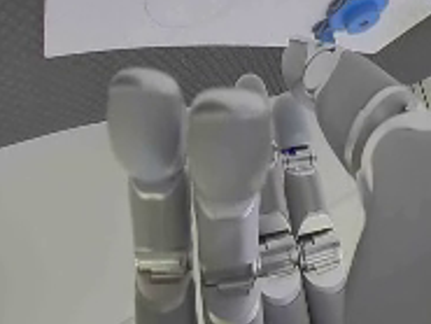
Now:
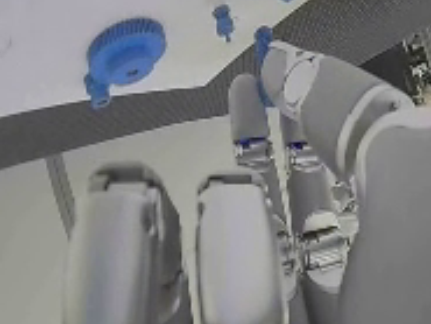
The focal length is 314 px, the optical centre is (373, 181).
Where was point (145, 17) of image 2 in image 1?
out of view
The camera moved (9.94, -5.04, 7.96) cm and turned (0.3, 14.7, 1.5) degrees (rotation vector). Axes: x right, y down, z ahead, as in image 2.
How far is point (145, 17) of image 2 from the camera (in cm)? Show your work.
Match in image 1: out of view, so can't triangulate
Estimated depth ≈ 18.1 cm
